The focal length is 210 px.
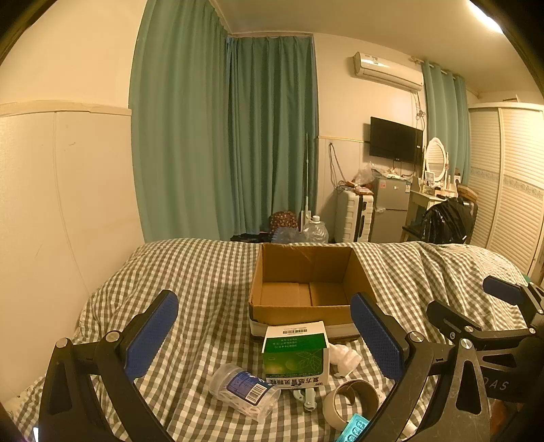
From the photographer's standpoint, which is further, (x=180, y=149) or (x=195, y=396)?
(x=180, y=149)

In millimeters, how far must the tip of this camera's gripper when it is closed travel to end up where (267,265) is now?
364

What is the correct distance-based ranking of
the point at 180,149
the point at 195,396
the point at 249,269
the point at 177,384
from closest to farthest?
1. the point at 195,396
2. the point at 177,384
3. the point at 249,269
4. the point at 180,149

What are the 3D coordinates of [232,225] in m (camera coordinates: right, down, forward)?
(-0.350, -0.082, 2.337)

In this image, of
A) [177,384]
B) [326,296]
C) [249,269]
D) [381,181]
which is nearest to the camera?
[177,384]

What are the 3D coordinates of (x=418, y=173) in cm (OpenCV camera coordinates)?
(184.2, -70.9, 193.7)

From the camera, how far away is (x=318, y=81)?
5.865 ft

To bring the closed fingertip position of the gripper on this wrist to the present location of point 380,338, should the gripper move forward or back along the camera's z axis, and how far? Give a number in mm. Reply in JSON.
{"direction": "back", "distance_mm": 58}

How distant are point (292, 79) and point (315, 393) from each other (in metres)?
2.513

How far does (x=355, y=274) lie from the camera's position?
423 millimetres

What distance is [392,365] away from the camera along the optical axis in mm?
59

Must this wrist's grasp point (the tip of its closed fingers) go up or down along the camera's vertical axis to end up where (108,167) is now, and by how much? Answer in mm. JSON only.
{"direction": "up", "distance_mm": 236}

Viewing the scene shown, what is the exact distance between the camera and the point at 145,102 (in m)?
0.660

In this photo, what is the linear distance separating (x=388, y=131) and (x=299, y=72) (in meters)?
1.169

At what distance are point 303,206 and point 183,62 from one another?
1.889m

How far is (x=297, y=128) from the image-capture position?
80.76 inches

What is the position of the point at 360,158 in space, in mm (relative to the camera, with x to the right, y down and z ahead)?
(1057, -809, 2011)

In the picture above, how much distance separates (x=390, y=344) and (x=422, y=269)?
1.882 feet

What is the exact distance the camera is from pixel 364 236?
186.3 centimetres

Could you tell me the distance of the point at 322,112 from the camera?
191.9 cm

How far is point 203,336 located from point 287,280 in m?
0.246

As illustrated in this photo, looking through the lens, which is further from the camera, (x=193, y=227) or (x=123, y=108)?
(x=193, y=227)

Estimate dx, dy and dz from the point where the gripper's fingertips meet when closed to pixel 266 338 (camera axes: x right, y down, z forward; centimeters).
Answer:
(0.4, 12.0, 15.1)

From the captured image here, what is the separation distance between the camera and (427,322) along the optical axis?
13.15 inches

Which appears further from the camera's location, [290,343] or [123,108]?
[123,108]

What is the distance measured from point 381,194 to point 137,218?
6.339 feet

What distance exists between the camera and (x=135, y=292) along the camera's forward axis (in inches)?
15.44
